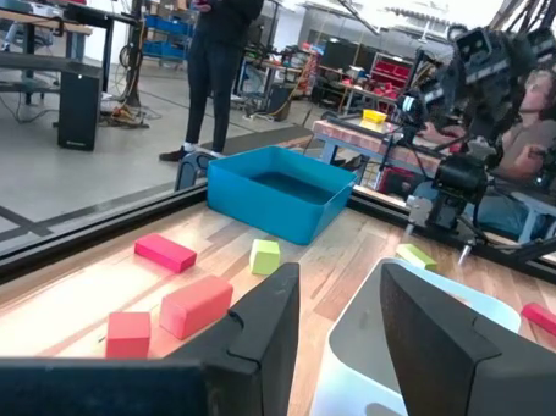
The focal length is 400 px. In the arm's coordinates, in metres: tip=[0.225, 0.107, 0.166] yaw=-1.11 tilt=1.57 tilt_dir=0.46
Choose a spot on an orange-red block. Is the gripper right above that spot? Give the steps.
Orange-red block: at (194, 306)
Going straight down, the gripper lands: below the image
Offset right in the image ≈ -0.071 m
Offset up in the image ≈ 0.194 m
Image right, in the arm's axes = (cos(yaw), sin(yaw)) = (cos(-1.11), sin(-1.11)) = (0.445, -0.896)
Image up, in the arm's axes = (-sin(yaw), cos(yaw)) = (0.896, 0.445)
Move = offset right × image right + offset up × image up = -0.071 × (0.445, -0.896) + 0.194 × (0.896, 0.445) = (0.142, 0.150) m
Target = tip + move = (0.225, 0.107) + (0.142, 0.150) = (0.367, 0.257) m
Distance to move = √(0.142² + 0.150²) = 0.207 m
Lined up (within 0.02 m)? 0.207 ≥ 0.02, so no
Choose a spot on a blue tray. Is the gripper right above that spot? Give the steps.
Blue tray: at (285, 200)
Going straight down, the gripper lands: below the image
Offset right in the image ≈ -0.015 m
Offset up in the image ≈ 0.424 m
Image right, in the arm's axes = (cos(yaw), sin(yaw)) = (cos(-1.11), sin(-1.11)) = (0.445, -0.896)
Image up, in the arm's axes = (-sin(yaw), cos(yaw)) = (0.896, 0.445)
Move = offset right × image right + offset up × image up = -0.015 × (0.445, -0.896) + 0.424 × (0.896, 0.445) = (0.373, 0.202) m
Target = tip + move = (0.225, 0.107) + (0.373, 0.202) = (0.598, 0.309) m
Distance to move = √(0.373² + 0.202²) = 0.424 m
Lined up (within 0.02 m)? 0.424 ≥ 0.02, so no
